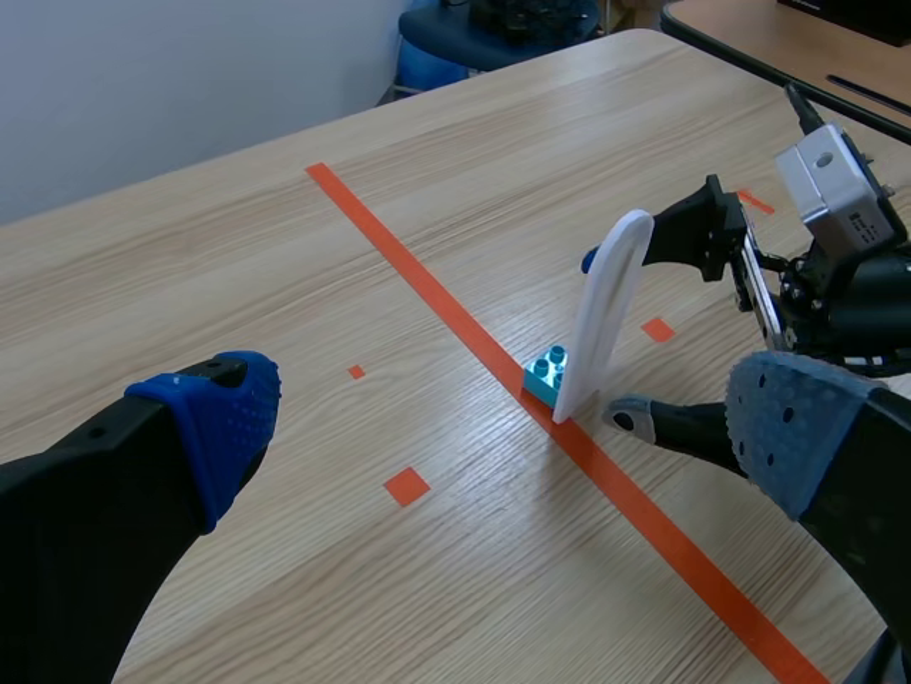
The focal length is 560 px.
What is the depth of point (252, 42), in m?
1.116
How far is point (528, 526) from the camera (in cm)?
31.2
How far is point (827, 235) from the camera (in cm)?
22.2
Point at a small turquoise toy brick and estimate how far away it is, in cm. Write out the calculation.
Position in the image: (545, 371)
Edge pixels: (537, 396), (549, 348)
Apparent size = √((549 - 537)² + (396 - 348)²) = 49 px
Real size ≈ 3.2 cm
Depth = focal length × real size / apparent size = 560 × 3.2 / 49 = 36.6 cm
